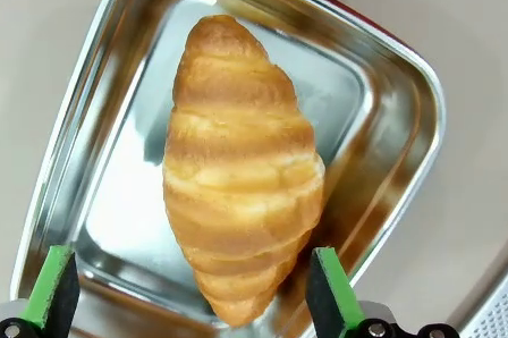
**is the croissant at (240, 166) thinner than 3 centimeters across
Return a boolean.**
false

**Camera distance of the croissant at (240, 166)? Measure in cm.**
The croissant at (240, 166) lies at roughly 14.7 centimeters from the camera.

